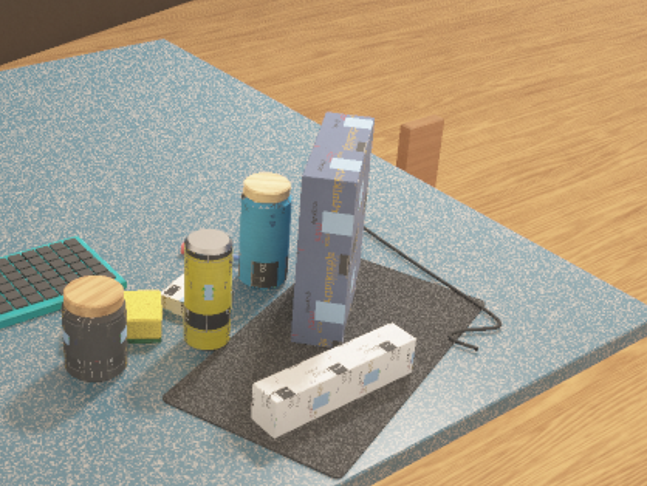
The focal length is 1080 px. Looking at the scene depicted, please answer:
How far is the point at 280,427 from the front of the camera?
109.6 centimetres

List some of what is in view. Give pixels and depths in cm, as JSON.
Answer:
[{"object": "box", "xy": [332, 379], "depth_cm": 111.8}, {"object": "jar", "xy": [95, 328], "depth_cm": 111.6}]

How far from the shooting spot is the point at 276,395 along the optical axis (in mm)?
1083

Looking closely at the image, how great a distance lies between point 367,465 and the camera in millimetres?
1078

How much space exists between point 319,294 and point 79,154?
59.7 cm

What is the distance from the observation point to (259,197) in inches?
50.13

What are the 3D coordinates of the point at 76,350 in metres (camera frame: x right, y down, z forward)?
(-0.261, 0.114, 1.133)

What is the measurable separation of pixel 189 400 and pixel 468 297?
394 mm

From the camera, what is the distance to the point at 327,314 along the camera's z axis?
121.8 centimetres

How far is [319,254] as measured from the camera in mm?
1181

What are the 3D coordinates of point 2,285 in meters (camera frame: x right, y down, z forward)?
(-0.383, 0.051, 1.277)

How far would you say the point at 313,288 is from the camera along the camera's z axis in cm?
120.4

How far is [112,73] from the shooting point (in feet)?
6.319
